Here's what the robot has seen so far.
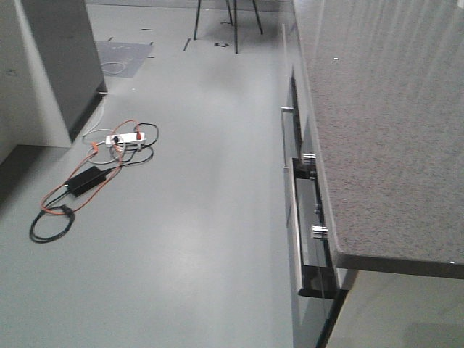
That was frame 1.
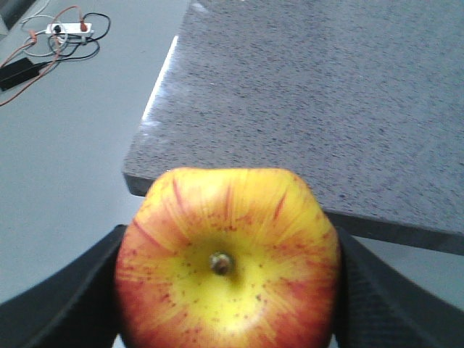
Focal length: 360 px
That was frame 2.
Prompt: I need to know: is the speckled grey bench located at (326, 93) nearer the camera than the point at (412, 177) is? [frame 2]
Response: No

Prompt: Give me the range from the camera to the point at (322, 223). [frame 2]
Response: 0.098 meters

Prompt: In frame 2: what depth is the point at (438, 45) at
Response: 0.499 meters

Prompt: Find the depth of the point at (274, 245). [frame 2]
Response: 0.093 meters

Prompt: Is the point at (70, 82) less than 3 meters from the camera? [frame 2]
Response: Yes

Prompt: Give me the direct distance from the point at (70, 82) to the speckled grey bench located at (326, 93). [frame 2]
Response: 1.488 meters

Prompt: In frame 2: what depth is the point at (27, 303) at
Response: 0.073 meters

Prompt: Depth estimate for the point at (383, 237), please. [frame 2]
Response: 0.352 meters

